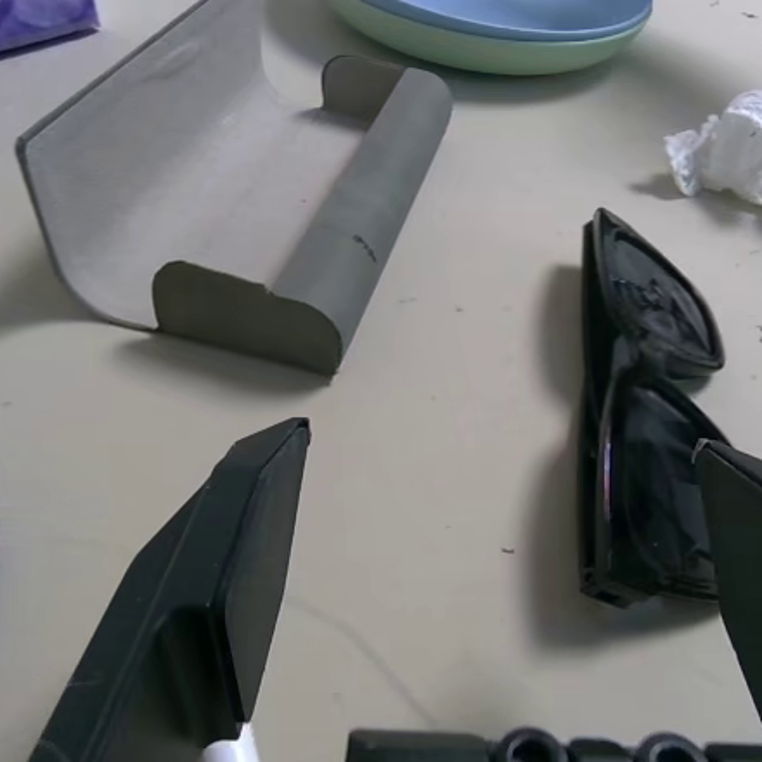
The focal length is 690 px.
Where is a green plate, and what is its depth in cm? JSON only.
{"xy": [435, 44], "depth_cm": 32.3}
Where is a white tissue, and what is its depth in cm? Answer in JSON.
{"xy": [740, 154], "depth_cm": 29.5}
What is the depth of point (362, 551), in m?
0.174
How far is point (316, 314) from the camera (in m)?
0.189
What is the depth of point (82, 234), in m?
0.203
